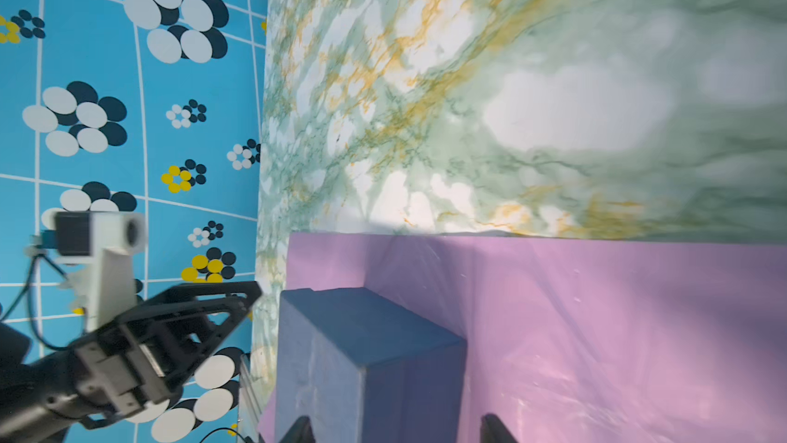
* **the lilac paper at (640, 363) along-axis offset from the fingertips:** 27 mm
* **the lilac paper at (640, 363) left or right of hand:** Right
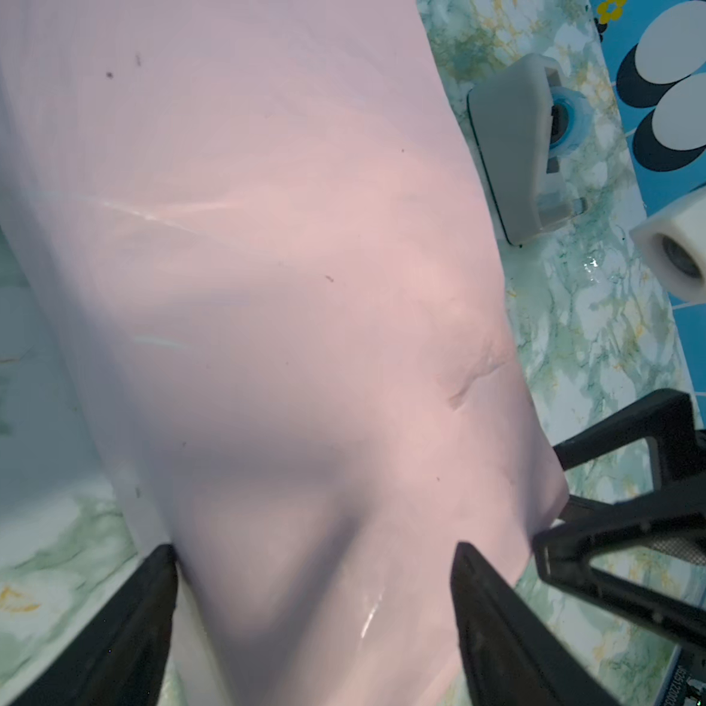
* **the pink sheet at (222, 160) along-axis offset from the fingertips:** 35 mm
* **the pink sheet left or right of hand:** Left
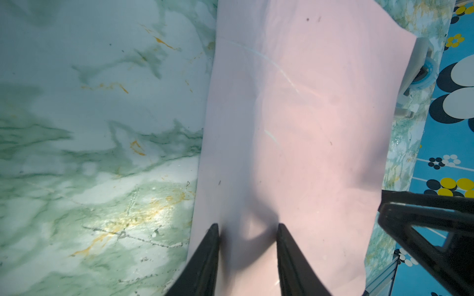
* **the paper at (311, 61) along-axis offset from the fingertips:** 33 mm
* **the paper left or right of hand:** Right
